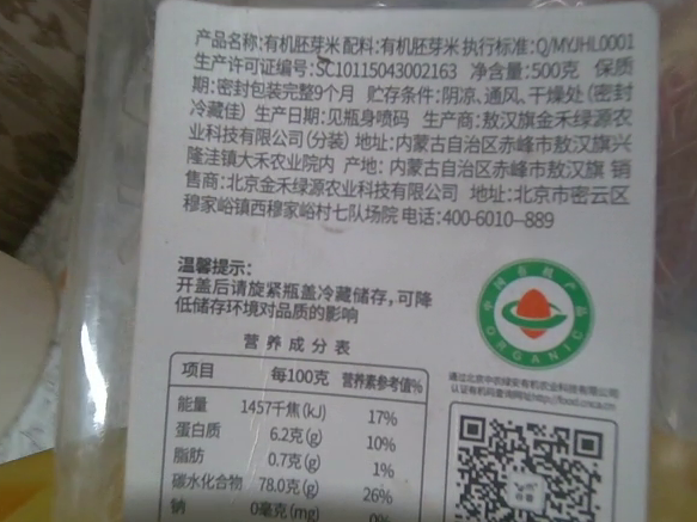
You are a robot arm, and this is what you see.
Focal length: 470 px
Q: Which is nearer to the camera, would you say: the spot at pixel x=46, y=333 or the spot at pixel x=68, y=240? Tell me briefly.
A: Looks like the spot at pixel x=46, y=333.
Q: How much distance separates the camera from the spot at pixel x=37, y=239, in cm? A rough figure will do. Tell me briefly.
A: Roughly 54 cm.
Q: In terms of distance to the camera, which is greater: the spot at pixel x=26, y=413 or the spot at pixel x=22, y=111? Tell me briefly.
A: The spot at pixel x=22, y=111.
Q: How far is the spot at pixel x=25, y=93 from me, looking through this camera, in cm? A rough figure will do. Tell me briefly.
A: 59 cm, roughly.
